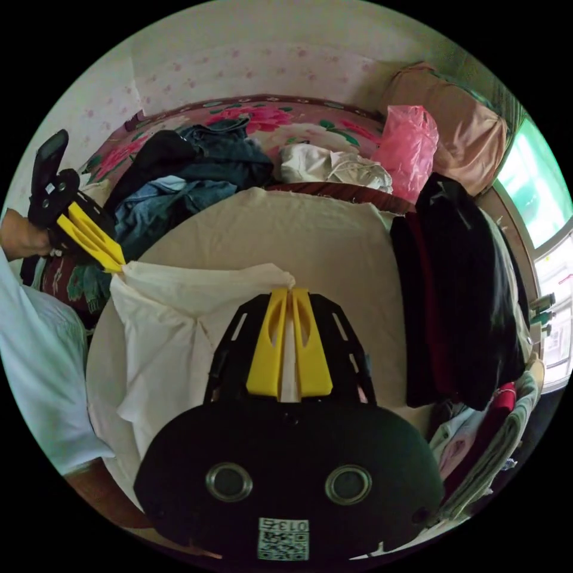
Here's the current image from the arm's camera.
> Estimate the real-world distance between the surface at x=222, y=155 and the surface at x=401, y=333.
My estimate is 71.7 centimeters.
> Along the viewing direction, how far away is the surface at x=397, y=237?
Looks like 34.5 centimeters.
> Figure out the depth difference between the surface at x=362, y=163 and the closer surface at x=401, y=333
21.2 centimeters more distance.
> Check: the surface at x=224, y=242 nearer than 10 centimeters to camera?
no
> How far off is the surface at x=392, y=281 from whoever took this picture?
Somewhere near 33.7 centimeters.
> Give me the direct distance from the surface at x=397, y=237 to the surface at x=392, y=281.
Best guess: 11.3 centimeters.
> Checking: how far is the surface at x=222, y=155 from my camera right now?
Its depth is about 41.5 centimeters.
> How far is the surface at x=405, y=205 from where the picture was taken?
41.9 centimeters from the camera.
